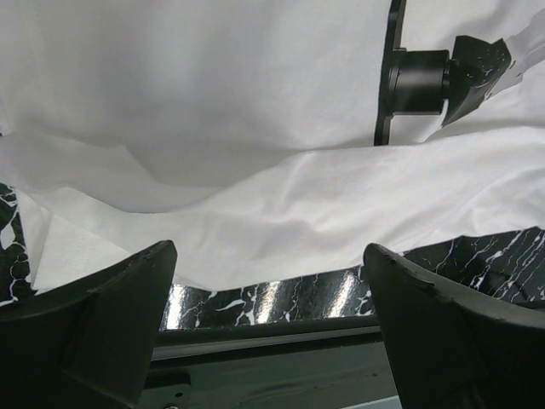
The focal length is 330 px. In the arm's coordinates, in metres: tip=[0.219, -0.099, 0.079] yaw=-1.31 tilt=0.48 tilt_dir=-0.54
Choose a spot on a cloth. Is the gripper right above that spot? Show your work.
Cloth: at (205, 125)
Where the gripper would land: (235, 191)
Error right in the picture: about -0.013 m
Error up in the picture: about 0.039 m
Picture right, in the arm's axes = (cos(yaw), sin(yaw)) = (cos(-1.31), sin(-1.31)) = (0.258, -0.966)
Picture up, in the arm's axes = (-sin(yaw), cos(yaw)) = (0.966, 0.258)
Move = error right * picture right + error up * picture up = -0.013 * (0.258, -0.966) + 0.039 * (0.966, 0.258) = (0.034, 0.023) m
Target = tip + move = (0.219, -0.099) + (0.034, 0.023) = (0.253, -0.076) m
Length of the move = sqrt(0.034^2 + 0.023^2) = 0.041 m
Lined up (within 0.02 m)? 0.041 >= 0.02, so no
